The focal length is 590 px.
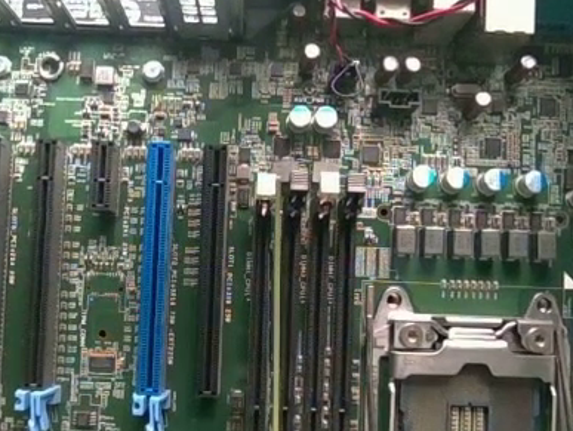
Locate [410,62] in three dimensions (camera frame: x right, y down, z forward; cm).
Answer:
(4.4, -5.4, 21.7)

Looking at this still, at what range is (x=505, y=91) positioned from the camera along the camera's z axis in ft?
0.760

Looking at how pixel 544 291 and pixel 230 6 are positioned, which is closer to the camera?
pixel 230 6

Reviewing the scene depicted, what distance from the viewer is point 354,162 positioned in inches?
8.81

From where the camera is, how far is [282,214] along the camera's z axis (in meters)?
0.214

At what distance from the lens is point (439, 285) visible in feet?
0.721

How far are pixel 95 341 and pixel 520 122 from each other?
0.180 m

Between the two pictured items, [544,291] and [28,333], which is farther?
[544,291]

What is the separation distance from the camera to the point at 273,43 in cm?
22.7

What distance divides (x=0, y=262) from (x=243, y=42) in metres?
0.123

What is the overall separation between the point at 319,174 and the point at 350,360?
0.069m

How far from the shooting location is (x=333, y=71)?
21.2cm

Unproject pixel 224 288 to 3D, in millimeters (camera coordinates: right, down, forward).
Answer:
(-23, 27, 213)

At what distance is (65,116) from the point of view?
0.716ft

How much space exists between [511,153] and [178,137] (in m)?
0.126

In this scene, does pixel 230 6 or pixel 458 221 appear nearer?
pixel 230 6

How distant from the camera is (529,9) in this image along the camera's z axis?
205mm

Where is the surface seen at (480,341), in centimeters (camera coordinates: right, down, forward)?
(7.0, 4.6, 21.2)

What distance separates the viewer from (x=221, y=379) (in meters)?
0.210

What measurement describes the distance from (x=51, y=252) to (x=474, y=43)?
0.169 meters

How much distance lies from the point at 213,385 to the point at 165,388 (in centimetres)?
1.9
